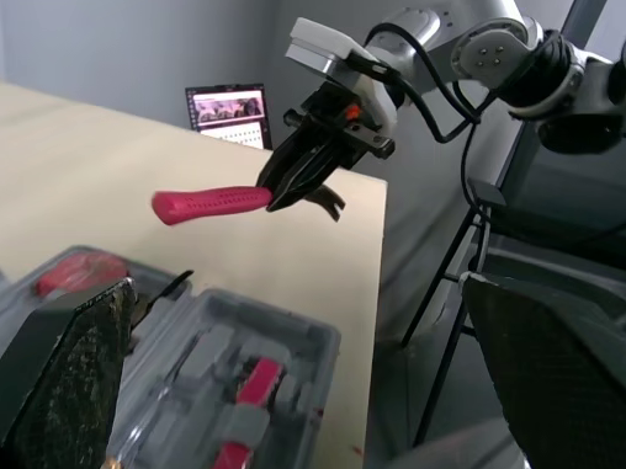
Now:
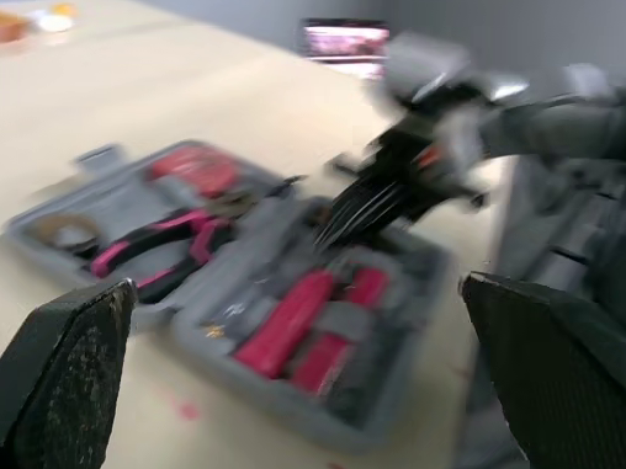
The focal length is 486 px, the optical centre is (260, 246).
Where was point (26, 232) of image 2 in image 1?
out of view
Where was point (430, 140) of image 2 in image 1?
moved
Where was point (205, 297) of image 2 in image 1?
hidden
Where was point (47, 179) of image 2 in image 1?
out of view
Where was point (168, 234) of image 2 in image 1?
hidden
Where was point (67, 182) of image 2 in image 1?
out of view
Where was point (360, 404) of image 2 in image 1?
out of view
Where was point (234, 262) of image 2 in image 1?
[131, 381]
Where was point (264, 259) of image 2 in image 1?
[161, 370]
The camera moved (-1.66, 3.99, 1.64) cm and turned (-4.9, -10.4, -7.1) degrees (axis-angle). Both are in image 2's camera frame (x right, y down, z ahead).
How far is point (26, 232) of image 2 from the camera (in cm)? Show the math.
In image 1: out of view, so can't triangulate
Depth by eye ≈ 28.4 cm
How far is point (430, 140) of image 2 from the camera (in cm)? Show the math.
In image 1: it moved, so can't triangulate
Depth by eye ≈ 30.1 cm
